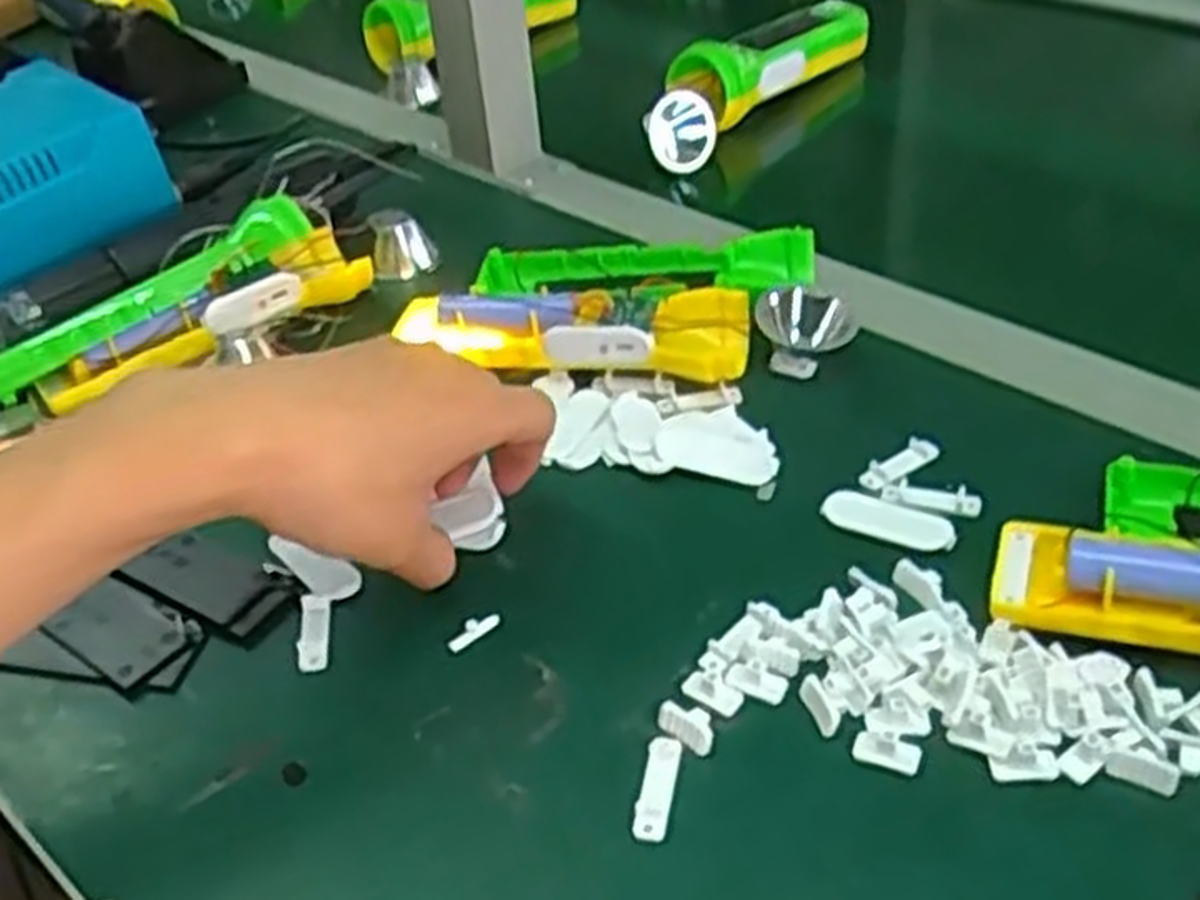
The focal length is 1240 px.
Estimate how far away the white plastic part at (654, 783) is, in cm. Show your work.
Edges: (667, 736), (646, 842)
True span ~ 3.3 cm
Span in the image = sqrt((667 - 646)**2 + (842 - 736)**2) = 108 px
Distance = focal length * true span / span in the image = 1240 * 3.3 / 108 = 37.9 cm
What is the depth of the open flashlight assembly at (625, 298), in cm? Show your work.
Edges: (391, 332), (841, 301)
True span ~ 20.9 cm
Span in the image = sqrt((841 - 391)**2 + (332 - 301)**2) = 451 px
Distance = focal length * true span / span in the image = 1240 * 20.9 / 451 = 57.5 cm
